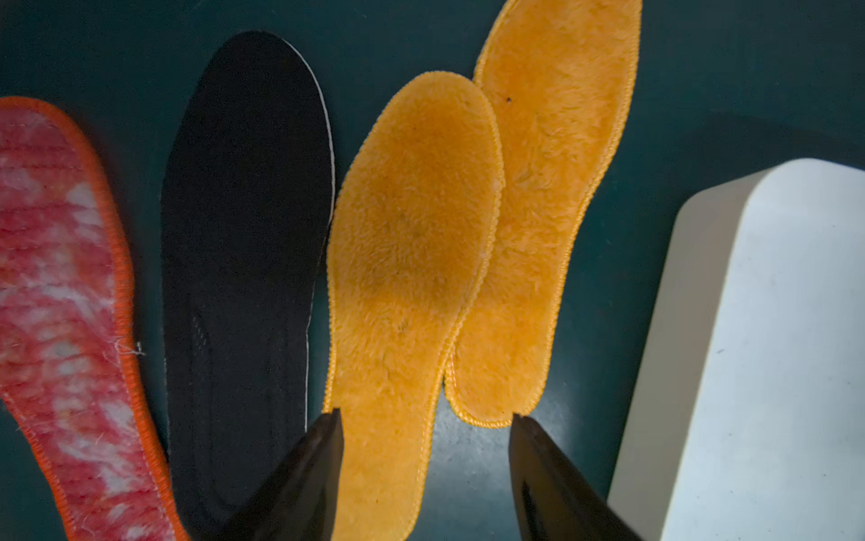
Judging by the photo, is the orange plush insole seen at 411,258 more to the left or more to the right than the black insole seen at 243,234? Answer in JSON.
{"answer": "right"}
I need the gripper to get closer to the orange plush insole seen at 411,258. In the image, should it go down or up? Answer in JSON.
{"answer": "up"}
